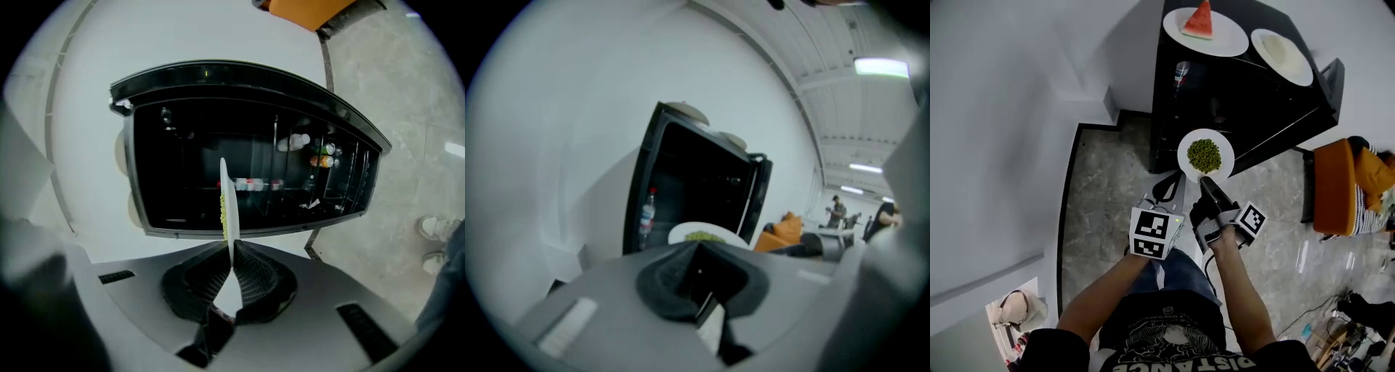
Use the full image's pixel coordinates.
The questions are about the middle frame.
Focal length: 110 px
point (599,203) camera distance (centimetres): 44.6
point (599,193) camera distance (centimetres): 44.2
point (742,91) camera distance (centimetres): 73.5
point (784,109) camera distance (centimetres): 109.3
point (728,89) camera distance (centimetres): 67.2
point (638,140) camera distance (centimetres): 49.0
